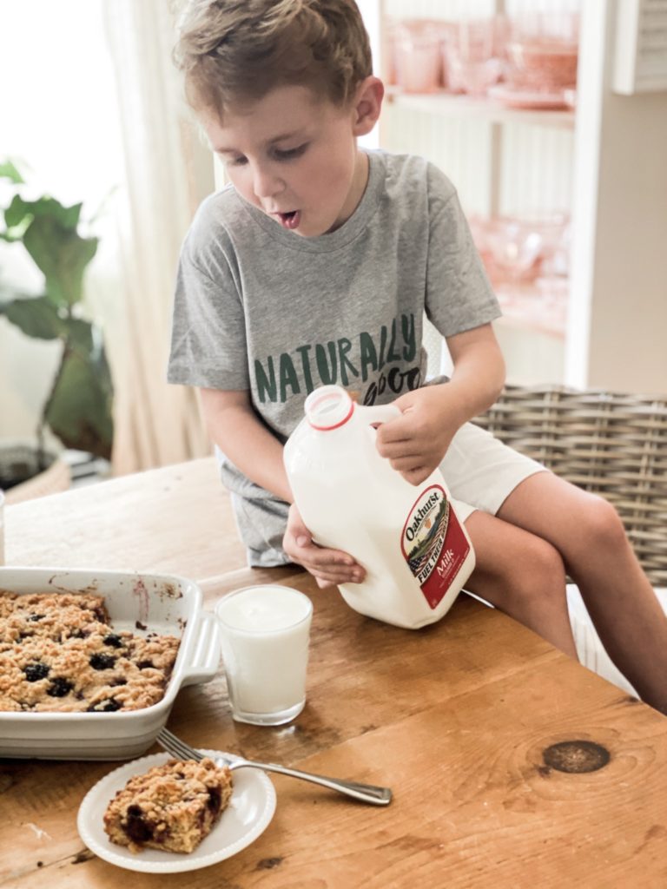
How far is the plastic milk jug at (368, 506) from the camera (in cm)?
93.2
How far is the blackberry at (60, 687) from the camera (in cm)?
86.0
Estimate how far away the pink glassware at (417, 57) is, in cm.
246.5
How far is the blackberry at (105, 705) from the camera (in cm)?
83.4
